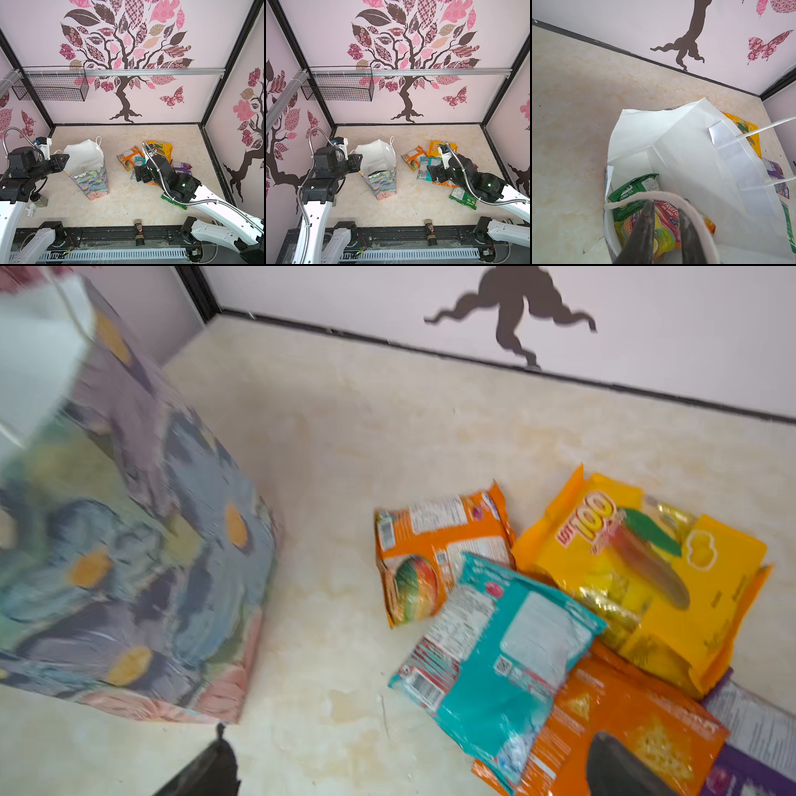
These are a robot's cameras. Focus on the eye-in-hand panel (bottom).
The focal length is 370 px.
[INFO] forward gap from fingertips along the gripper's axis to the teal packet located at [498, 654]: 17.7 cm
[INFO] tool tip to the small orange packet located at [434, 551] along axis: 27.4 cm
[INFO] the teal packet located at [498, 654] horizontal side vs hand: right
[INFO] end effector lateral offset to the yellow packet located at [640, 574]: 20.0 cm to the right
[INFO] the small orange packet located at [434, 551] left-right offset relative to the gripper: 2.9 cm to the right
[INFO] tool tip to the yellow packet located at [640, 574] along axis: 20.7 cm
